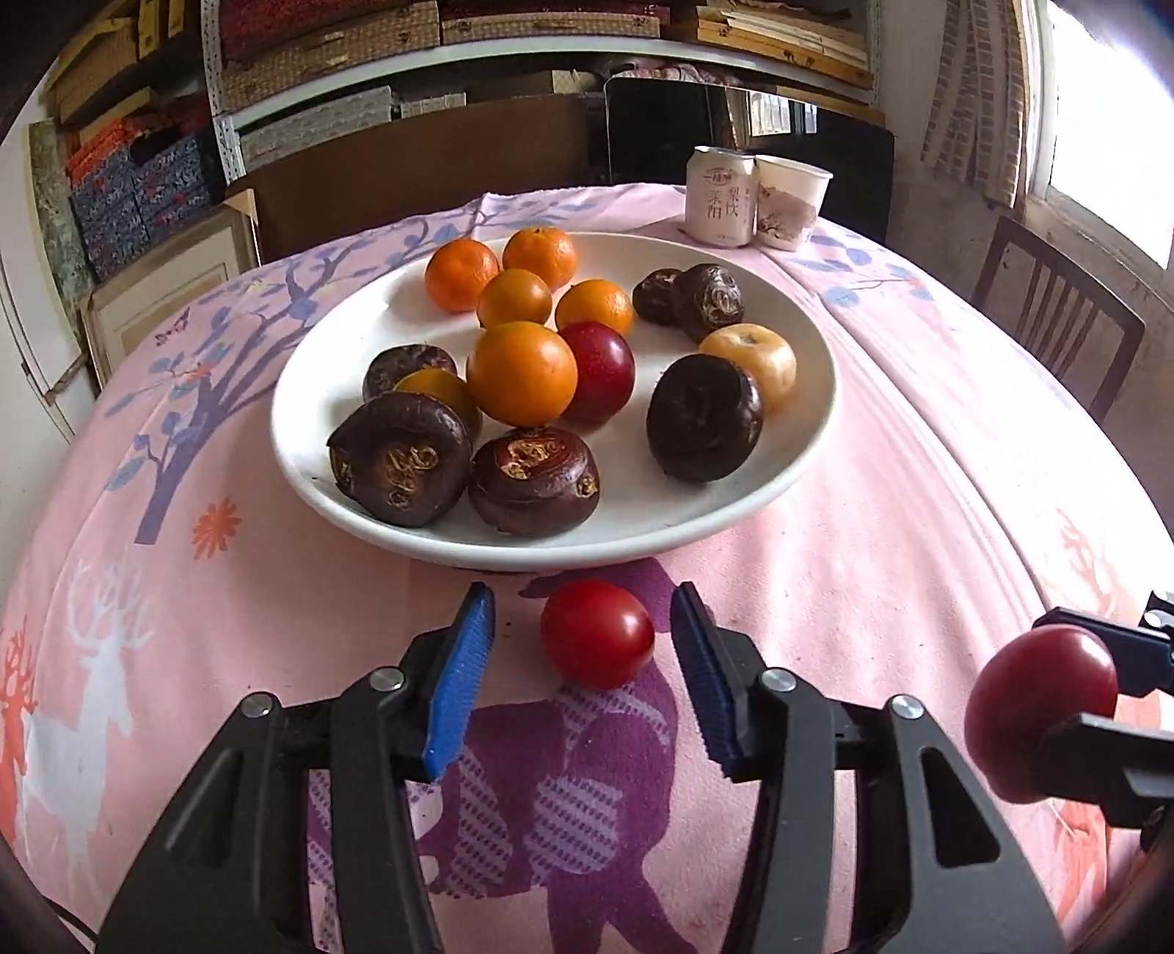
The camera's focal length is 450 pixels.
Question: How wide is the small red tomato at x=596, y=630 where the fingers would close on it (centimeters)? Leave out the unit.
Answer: 3.0

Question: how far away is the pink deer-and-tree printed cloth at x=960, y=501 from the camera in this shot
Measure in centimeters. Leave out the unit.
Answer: 15.1

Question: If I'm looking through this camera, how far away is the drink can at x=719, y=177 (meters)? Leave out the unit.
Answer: 0.299

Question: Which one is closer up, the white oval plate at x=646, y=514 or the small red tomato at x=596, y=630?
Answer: small red tomato

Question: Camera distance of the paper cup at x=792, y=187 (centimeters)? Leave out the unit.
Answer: 29.5

